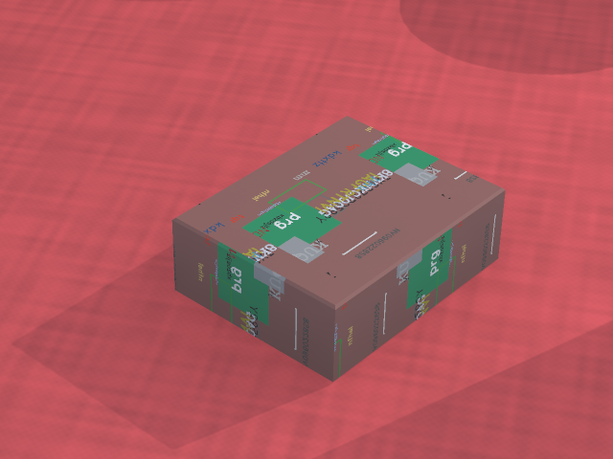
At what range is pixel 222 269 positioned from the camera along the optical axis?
469mm

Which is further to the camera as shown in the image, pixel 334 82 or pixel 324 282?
pixel 334 82

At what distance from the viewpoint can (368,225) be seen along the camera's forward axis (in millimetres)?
474

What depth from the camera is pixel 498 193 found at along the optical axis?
489mm

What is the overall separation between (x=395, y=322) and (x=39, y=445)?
109 mm

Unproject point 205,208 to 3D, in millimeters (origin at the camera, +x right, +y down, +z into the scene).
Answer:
(-30, -6, 479)

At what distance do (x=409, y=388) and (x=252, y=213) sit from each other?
7.0 centimetres

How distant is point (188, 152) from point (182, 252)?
0.083m

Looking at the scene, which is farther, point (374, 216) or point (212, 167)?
point (212, 167)

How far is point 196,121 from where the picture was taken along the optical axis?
1.875 feet

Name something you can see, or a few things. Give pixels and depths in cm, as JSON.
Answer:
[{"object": "box", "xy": [337, 244], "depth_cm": 46.6}]

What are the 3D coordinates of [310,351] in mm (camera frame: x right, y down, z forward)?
(1, 35, 458)

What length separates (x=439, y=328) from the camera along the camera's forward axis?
1.572 feet

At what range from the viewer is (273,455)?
434mm

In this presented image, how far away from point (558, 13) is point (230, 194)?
0.699 ft

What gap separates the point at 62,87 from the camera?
58.9cm

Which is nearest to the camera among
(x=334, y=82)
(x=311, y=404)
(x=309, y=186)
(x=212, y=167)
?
(x=311, y=404)

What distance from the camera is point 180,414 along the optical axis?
44.6cm
